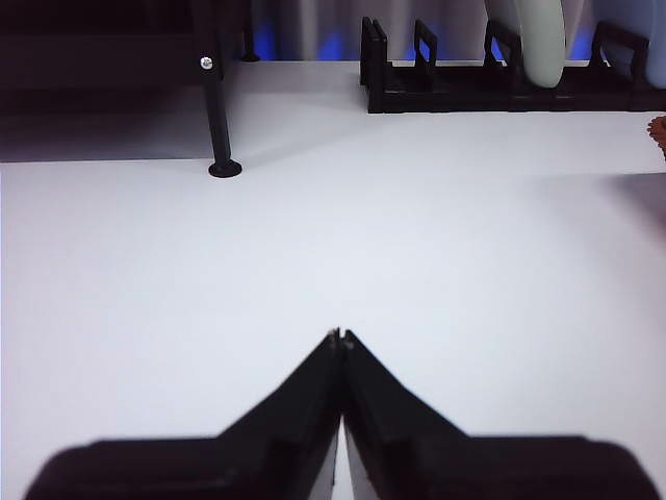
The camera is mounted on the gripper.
**Less than 0.23 meters from the camera: is that where pixel 542,175 is?**
No

**Does pixel 151,345 lie beyond 0.4 meters of the camera?**
No

**What depth does the camera see pixel 105,31 at, in m? A rough figure will do.**
0.34

**Pick the farther one: pixel 618,299 or pixel 456,30.**
pixel 456,30

**What is the true 3D distance from pixel 280,151 to pixel 105,31, in m? A rough figure will do.**
0.17

**What depth does the camera see pixel 280,151 at, in m? A rough figure will do.**
0.46

**If I'm looking through this camera, how far away is pixel 475,183, in m? A rough figure will do.**
0.41

